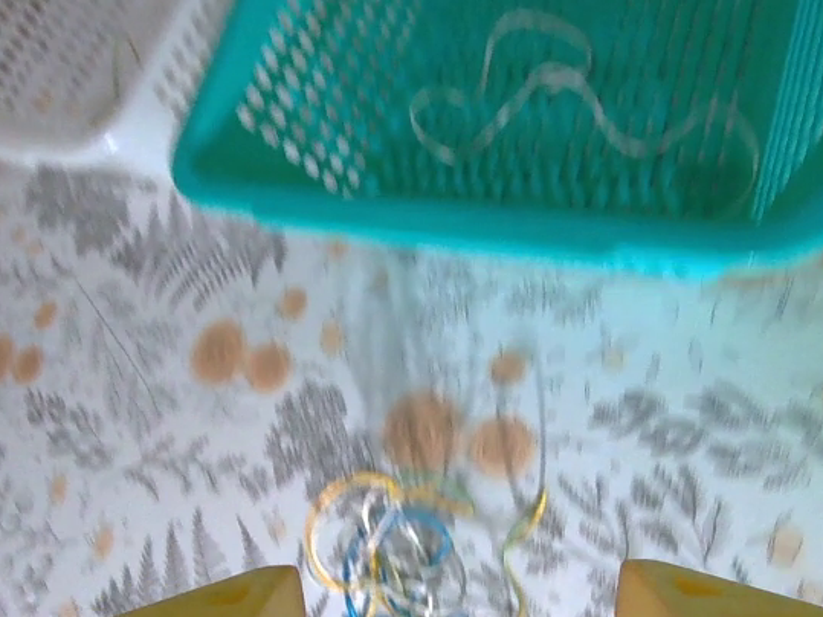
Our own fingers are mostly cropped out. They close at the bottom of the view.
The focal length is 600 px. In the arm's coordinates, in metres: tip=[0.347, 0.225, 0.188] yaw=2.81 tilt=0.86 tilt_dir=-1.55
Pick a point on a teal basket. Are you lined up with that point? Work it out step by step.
Teal basket: pixel (698, 138)
Going straight down, the gripper lands at: (615, 586)
Gap right in the image ≈ 0.061 m
Gap up in the image ≈ 0.194 m
Image right, in the arm's axes = (cos(yaw), sin(yaw)) = (cos(2.81), sin(2.81)) = (-0.946, 0.326)
Image up, in the arm's axes = (-sin(yaw), cos(yaw)) = (-0.326, -0.946)
Move = gap right · image right + gap up · image up = 0.061 · (-0.946, 0.326) + 0.194 · (-0.326, -0.946) = (-0.121, -0.164) m
Goal = tip + move = (0.347, 0.225) + (-0.121, -0.164) = (0.226, 0.061) m
Distance to move = √((-0.121)² + (-0.164)²) = 0.204 m
Lined up (within 0.02 m)? 0.204 ≥ 0.02, so no
